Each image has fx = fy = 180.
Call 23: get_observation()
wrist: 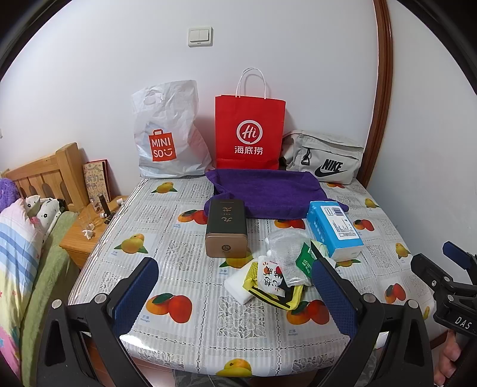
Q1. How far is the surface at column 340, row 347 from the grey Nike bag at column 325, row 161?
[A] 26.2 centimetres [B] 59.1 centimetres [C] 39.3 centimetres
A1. B

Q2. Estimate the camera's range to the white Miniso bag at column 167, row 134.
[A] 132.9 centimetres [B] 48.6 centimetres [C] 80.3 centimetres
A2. B

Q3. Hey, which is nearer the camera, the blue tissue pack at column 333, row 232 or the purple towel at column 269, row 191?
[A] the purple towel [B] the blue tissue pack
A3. B

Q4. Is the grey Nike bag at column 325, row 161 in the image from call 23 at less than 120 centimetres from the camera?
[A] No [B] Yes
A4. B

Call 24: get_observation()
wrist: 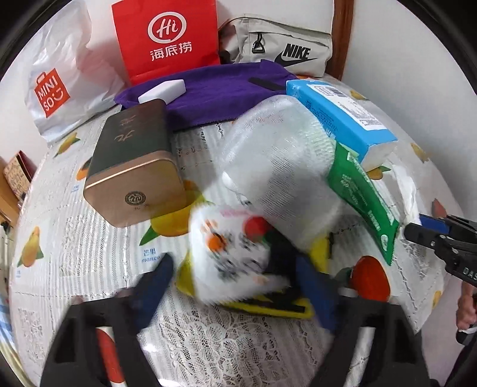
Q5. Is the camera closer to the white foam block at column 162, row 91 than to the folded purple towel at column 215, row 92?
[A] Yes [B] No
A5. A

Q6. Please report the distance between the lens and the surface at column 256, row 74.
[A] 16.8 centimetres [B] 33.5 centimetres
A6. B

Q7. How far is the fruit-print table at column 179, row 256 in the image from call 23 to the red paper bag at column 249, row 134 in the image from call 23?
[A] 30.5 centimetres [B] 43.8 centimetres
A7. B

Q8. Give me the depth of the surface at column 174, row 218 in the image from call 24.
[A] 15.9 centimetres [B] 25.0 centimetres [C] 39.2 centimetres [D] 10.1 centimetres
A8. A

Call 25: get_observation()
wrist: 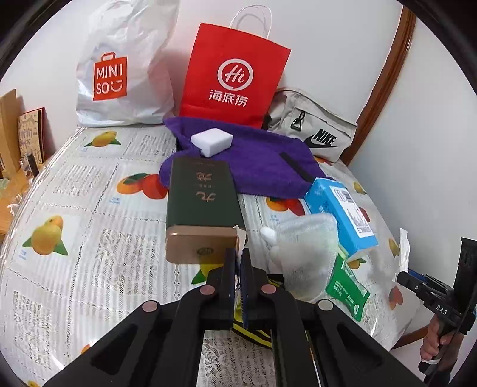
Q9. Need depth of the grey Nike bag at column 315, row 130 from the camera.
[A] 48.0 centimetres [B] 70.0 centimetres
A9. A

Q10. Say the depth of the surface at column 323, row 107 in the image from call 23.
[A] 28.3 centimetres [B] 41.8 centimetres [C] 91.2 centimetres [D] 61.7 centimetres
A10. D

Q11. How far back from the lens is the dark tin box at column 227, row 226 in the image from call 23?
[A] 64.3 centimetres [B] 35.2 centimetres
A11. B

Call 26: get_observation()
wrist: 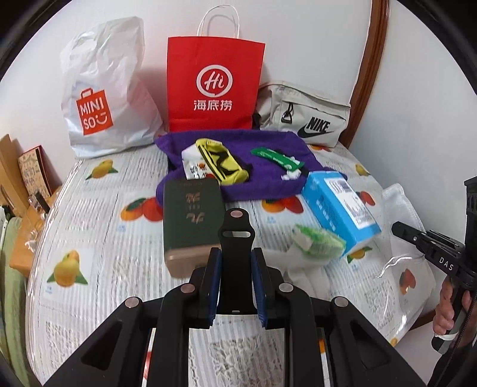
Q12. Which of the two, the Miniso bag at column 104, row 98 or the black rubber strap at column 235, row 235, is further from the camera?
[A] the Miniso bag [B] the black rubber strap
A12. A

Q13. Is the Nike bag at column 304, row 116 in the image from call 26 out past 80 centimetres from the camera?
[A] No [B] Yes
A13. A

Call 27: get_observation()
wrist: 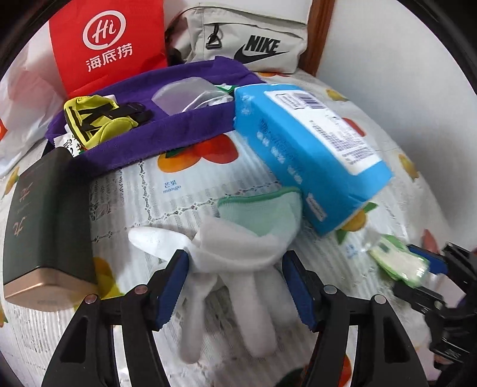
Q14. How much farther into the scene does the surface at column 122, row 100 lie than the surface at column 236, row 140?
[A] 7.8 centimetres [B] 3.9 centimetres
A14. B

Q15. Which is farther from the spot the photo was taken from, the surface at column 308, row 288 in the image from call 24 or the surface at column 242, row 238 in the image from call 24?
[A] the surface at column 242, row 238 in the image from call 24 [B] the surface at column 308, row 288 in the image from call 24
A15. A

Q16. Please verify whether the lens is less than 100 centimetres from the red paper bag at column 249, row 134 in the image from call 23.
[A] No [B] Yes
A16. B

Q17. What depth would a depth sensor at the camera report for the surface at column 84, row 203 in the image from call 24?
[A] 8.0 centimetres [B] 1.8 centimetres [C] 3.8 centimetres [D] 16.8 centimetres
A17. D

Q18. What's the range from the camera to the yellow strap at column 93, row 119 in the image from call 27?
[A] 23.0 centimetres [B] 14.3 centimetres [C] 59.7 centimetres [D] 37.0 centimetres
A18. B

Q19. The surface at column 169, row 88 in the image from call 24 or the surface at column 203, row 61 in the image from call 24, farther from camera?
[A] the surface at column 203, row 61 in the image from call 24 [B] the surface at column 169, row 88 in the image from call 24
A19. A

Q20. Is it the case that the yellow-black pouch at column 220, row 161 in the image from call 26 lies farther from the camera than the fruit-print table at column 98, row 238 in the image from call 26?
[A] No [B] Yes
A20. B

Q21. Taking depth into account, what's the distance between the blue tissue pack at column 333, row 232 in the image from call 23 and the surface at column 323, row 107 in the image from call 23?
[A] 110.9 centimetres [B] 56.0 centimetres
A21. B

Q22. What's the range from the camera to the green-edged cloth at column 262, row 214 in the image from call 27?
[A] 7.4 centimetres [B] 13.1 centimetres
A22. B

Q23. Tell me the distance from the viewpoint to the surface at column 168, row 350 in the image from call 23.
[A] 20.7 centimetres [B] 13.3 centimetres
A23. A

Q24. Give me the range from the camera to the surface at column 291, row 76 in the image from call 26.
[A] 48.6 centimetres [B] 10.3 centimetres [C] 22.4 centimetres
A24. A

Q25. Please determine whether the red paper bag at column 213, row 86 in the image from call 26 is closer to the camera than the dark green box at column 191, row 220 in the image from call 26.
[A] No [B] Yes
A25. A

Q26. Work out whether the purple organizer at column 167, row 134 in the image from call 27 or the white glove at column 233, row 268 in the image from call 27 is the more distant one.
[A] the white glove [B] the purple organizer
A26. B

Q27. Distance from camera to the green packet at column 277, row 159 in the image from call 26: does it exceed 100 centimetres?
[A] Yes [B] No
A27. B

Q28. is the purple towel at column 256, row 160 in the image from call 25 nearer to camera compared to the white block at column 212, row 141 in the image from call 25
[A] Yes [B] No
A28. B

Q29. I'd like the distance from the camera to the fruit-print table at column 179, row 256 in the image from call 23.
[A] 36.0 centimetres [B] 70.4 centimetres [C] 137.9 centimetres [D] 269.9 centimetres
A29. A

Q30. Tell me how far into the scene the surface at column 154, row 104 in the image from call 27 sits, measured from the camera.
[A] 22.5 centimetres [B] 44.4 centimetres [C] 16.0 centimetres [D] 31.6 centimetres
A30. A

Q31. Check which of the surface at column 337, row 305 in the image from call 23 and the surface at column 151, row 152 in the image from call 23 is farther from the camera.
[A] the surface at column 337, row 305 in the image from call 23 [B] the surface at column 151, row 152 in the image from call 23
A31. B

